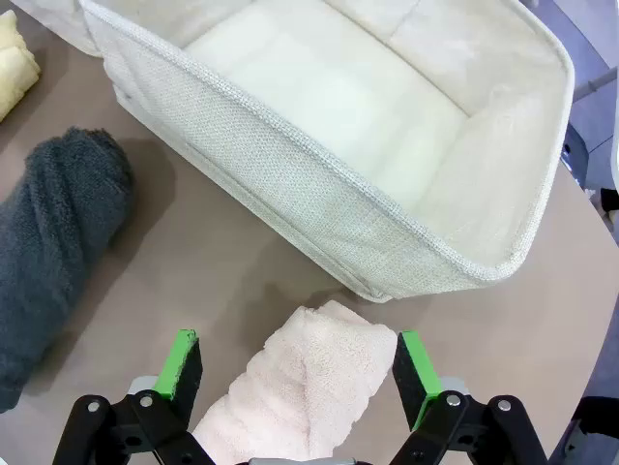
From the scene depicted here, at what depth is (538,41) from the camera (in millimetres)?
203

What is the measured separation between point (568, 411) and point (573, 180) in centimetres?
27.2

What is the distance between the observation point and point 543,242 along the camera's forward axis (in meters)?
0.304

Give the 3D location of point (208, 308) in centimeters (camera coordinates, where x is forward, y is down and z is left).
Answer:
(23.5, 4.8, 7.1)

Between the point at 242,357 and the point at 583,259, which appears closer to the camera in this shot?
the point at 242,357

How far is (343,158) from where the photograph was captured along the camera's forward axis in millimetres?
265

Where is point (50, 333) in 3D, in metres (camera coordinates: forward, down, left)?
(0.171, 0.058, 0.162)

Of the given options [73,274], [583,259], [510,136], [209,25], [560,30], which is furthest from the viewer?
[560,30]

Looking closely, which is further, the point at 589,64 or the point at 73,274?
the point at 589,64

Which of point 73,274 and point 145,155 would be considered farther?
point 145,155

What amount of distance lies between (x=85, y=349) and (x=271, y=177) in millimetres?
187

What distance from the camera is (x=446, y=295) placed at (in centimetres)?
27.0

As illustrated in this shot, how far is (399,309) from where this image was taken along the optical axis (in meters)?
0.263

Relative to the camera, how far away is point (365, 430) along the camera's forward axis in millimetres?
247

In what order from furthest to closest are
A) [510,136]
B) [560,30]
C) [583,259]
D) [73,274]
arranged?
[560,30] → [583,259] → [510,136] → [73,274]

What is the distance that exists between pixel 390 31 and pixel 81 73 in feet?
0.912

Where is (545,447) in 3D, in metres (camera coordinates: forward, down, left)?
(0.285, 0.236, -0.267)

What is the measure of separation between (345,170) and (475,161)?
0.152 meters

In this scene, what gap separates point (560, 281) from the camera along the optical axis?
306mm

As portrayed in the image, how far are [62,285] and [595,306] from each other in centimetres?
51.2

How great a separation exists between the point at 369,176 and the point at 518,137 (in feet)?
0.385

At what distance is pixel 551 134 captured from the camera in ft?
0.579

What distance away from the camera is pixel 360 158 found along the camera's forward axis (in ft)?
0.878
